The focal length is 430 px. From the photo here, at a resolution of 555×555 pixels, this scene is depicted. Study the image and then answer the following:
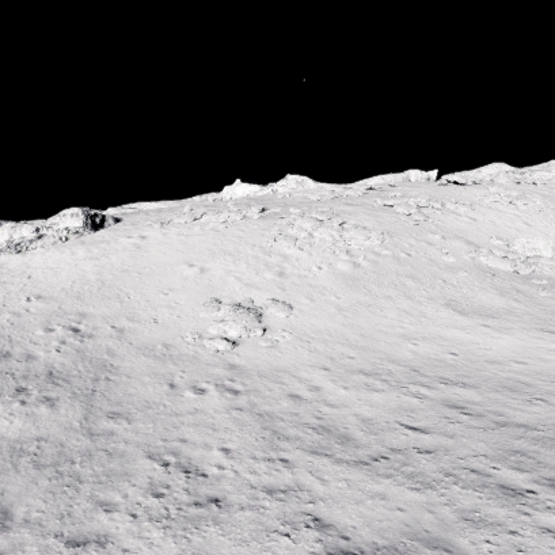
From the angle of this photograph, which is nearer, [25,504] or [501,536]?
[501,536]

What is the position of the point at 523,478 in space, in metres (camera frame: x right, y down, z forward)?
(5.77, 4.73, 9.82)

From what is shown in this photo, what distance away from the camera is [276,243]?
2934 centimetres

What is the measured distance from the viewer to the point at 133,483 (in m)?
10.2

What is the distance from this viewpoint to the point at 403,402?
13731 mm

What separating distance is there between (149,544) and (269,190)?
42.6 m

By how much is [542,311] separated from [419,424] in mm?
12895

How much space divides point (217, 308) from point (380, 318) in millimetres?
7831

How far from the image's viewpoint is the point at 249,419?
12967 millimetres

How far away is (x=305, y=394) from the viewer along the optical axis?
14466 millimetres

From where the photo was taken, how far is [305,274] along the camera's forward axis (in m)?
25.0

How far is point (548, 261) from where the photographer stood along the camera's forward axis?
27.1 meters

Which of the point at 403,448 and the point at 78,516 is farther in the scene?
the point at 403,448

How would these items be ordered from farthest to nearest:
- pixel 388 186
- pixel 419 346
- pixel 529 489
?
1. pixel 388 186
2. pixel 419 346
3. pixel 529 489

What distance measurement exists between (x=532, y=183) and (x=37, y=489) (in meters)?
55.2

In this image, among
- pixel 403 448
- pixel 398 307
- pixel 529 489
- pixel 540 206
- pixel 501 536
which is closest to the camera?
pixel 501 536

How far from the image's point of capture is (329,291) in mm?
23115

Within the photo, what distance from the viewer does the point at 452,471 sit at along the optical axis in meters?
10.2

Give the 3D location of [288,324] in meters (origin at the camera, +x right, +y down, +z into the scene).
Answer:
(0.53, 2.22, 19.81)

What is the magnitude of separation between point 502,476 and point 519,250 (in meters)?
23.1

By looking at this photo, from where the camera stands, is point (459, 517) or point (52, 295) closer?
point (459, 517)

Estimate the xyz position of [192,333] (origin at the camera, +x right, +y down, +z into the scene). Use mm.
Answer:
(-3702, 2473, 19008)

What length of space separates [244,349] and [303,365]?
2.72 metres
